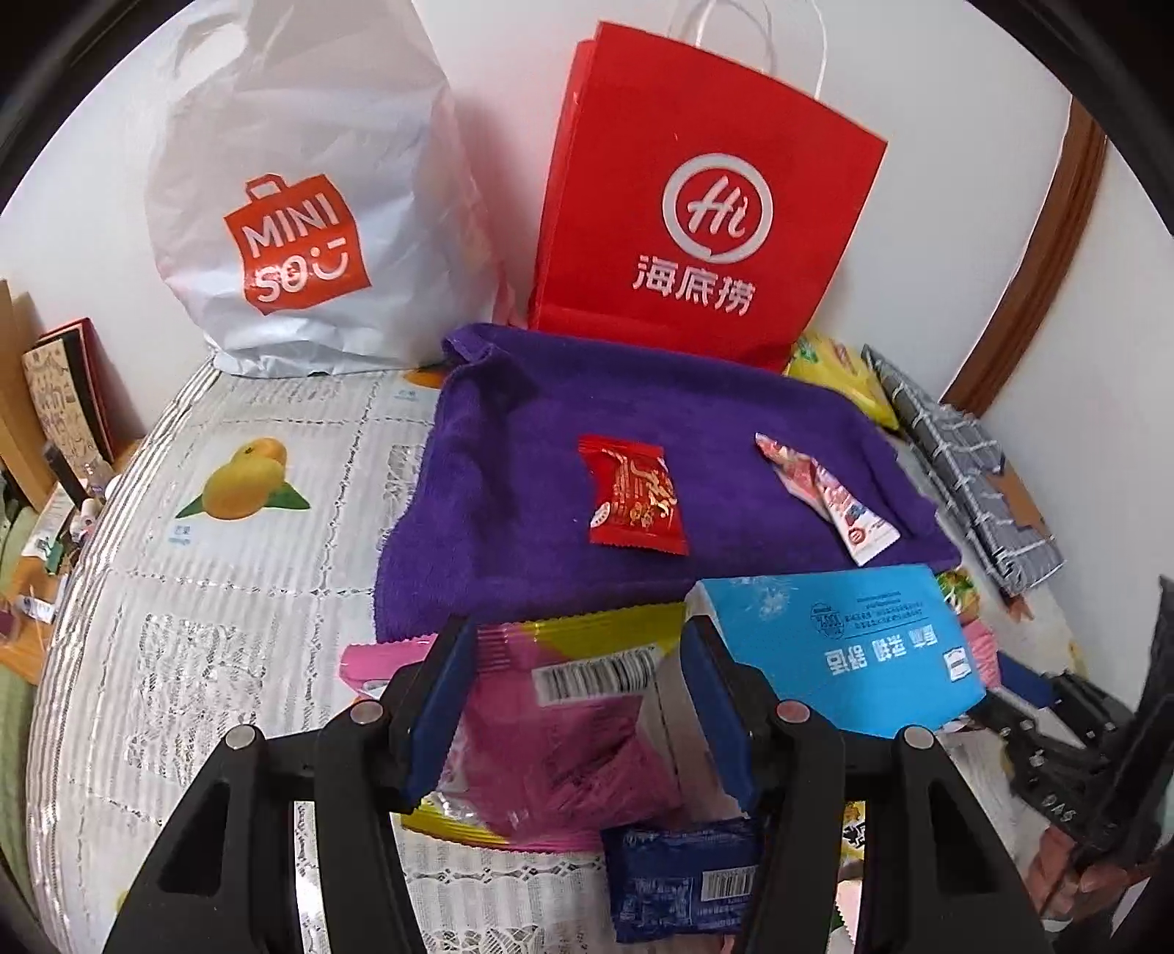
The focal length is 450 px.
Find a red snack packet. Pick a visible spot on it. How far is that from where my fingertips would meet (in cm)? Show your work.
Where the fingertips would meet: at (578, 628), depth ≈ 13.1 cm
Red snack packet: at (637, 511), depth ≈ 22.1 cm
Forward = object depth - fingertip depth = 22.1 - 13.1 = 9.0 cm
Right of the fingertips ≈ 2.9 cm
Down from the fingertips ≈ -3.4 cm
Straight-line distance = sqrt(forward^2 + right^2 + down^2) = sqrt(9.0^2 + 2.9^2 + (-3.4)^2) = 10.0 cm
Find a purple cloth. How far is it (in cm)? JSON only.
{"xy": [491, 538], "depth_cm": 18.0}
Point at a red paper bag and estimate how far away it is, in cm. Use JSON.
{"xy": [706, 194], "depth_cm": 24.5}
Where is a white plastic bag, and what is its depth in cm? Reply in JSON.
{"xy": [315, 213], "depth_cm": 18.7}
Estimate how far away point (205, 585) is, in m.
0.161
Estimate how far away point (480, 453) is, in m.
0.203
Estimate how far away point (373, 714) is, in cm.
7.2
